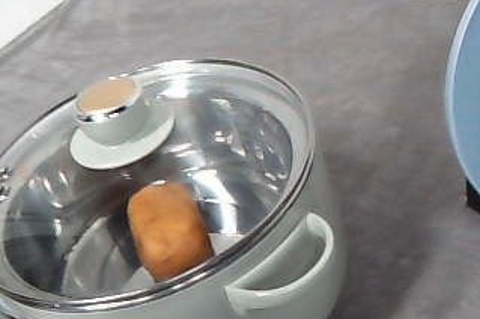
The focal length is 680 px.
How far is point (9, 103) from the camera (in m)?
0.86
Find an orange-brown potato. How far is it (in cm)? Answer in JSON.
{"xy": [167, 229], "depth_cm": 46.6}
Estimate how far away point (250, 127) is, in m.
0.49
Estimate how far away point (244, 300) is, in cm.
37.6
